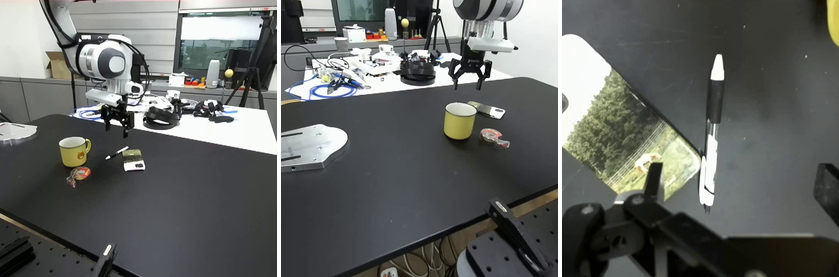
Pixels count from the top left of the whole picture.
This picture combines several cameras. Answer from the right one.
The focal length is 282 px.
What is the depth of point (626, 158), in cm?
23.6
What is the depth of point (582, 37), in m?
0.214
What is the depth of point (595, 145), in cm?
23.1
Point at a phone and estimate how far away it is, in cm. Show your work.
Position in the image: (610, 116)
Endpoints: (578, 160), (637, 95)
Apparent size = √((637 − 578)² + (160 − 95)²) = 88 px
True size ≈ 7.3 cm
Depth = focal length × true size ÷ apparent size = 282 × 7.3 ÷ 88 = 23.4 cm
